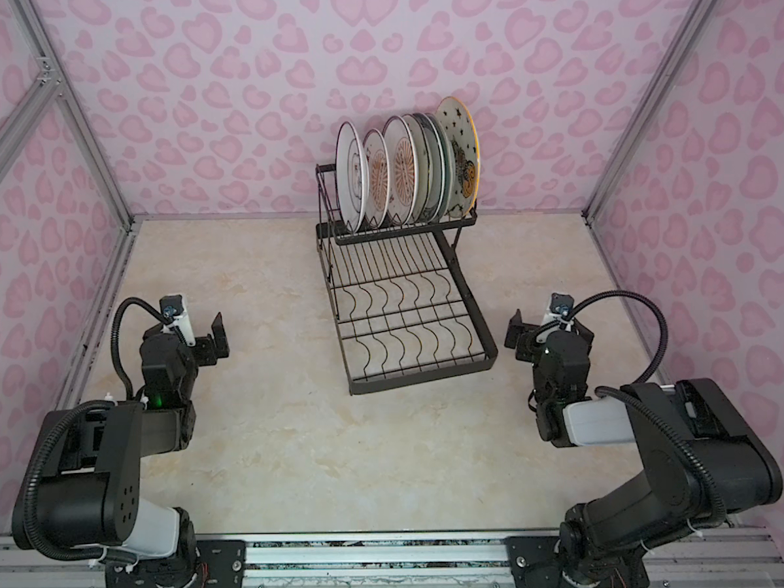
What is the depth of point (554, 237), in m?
1.187
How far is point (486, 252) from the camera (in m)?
1.159
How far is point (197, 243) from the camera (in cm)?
119.7
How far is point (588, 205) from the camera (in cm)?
124.4
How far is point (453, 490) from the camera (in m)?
0.821
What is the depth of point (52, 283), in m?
0.982
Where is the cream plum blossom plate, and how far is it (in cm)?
(420, 206), 83.7 cm
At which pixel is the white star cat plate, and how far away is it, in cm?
(467, 174), 86.8 cm
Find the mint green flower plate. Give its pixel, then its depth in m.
(438, 203), 0.841 m
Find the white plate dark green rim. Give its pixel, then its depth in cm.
(436, 202), 84.1 cm
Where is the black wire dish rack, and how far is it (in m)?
(408, 309), 1.027 m
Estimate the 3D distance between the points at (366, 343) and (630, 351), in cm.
53.2
